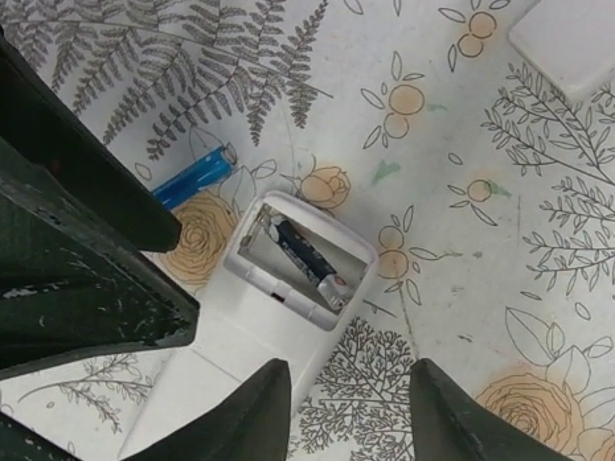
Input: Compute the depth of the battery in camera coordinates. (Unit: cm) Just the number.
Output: 20.0
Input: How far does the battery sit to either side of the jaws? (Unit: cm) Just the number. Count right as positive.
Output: -0.9
